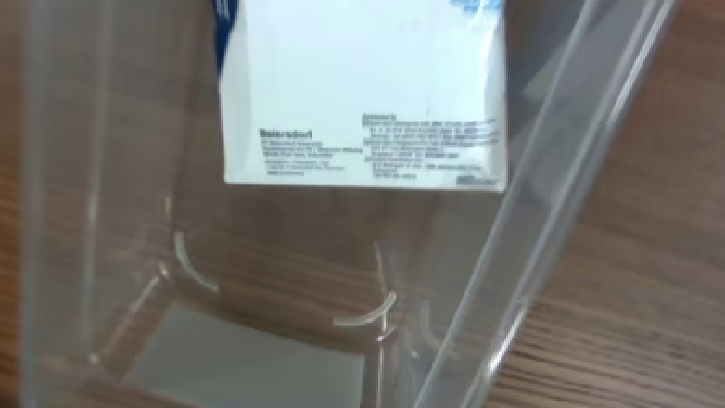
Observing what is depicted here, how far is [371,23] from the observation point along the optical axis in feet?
0.495

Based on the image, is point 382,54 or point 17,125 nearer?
point 382,54

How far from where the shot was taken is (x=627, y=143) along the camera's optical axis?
0.780 feet

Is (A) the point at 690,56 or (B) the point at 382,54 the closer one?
(B) the point at 382,54

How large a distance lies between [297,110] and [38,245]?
176 mm

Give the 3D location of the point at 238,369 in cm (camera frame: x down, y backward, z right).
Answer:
(7.3, -25.6, -5.5)

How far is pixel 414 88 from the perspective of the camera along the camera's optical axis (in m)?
0.154

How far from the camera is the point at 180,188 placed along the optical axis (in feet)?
0.826

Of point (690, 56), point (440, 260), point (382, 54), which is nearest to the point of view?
point (382, 54)

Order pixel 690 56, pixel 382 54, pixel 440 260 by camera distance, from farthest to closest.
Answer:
pixel 440 260 → pixel 690 56 → pixel 382 54

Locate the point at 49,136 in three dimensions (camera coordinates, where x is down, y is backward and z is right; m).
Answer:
(-0.029, -0.246, -0.133)

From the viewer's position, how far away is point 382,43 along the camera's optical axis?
15.2 centimetres

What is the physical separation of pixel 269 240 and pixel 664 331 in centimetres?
17.3

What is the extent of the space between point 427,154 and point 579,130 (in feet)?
0.335

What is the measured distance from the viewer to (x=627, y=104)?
233mm

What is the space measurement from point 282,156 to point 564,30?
122 millimetres

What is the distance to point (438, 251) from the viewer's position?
25.6 cm

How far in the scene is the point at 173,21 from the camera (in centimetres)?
22.9

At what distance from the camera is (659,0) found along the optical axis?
221 mm

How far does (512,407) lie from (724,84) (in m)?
0.158

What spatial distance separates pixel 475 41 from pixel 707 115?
12.9cm

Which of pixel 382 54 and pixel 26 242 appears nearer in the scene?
pixel 382 54

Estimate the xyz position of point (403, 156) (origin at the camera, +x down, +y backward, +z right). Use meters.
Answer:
(-0.012, -0.160, 0.010)
